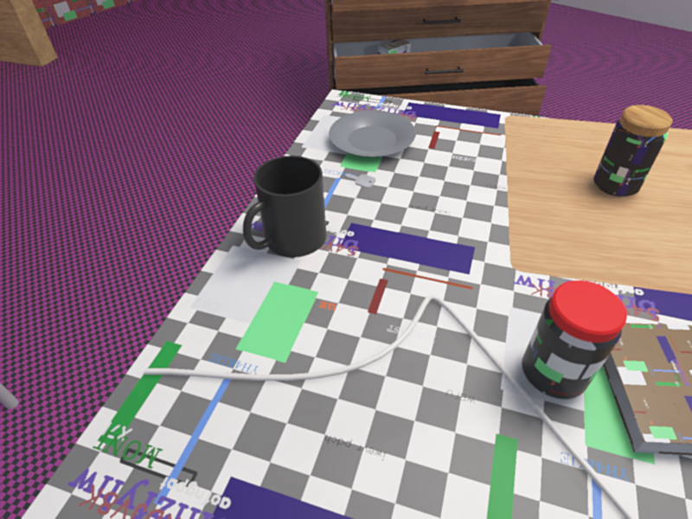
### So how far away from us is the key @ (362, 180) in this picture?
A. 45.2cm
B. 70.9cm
B

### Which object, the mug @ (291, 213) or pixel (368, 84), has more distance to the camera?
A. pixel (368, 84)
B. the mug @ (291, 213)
A

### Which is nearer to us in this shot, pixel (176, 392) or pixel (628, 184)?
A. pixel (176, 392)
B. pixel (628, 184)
A

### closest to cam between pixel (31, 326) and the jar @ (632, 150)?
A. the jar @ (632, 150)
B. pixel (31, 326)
A

